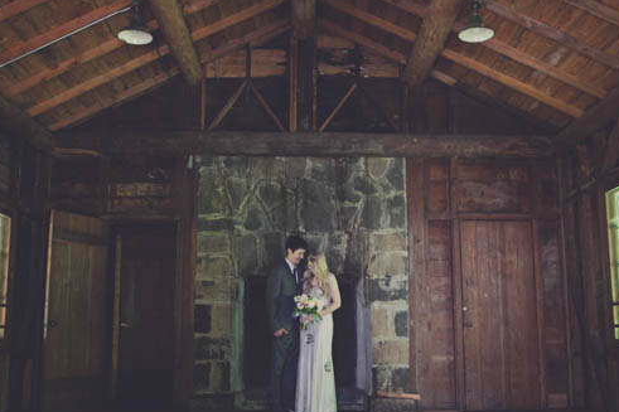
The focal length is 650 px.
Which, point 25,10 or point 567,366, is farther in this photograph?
point 567,366

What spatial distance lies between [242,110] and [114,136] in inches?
66.1

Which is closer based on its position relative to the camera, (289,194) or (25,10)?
(25,10)

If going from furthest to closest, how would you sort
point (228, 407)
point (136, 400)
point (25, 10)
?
point (136, 400)
point (228, 407)
point (25, 10)

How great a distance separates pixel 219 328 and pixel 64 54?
141 inches

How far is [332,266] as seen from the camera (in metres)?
8.07

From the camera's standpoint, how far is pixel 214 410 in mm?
7643

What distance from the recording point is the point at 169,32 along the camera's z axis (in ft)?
23.4

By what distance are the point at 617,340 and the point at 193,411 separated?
490 cm

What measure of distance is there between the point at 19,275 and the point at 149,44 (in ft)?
10.5

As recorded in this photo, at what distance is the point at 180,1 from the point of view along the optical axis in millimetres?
6942

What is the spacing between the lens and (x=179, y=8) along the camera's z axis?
270 inches

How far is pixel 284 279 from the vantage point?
7544mm

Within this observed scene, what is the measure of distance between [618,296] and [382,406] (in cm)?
294

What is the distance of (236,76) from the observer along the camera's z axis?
870 centimetres

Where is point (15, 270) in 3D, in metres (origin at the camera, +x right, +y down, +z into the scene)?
(-3.52, 0.77, 7.77)

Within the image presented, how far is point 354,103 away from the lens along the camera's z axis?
28.4 feet

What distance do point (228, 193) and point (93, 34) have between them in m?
2.46

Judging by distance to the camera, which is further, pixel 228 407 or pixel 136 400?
pixel 136 400

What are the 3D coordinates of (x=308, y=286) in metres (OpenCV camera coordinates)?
(-0.01, 0.93, 7.47)

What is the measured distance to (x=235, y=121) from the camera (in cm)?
858

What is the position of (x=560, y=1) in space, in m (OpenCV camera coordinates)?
(2.44, -1.98, 6.35)

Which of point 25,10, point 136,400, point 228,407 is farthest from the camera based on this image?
point 136,400
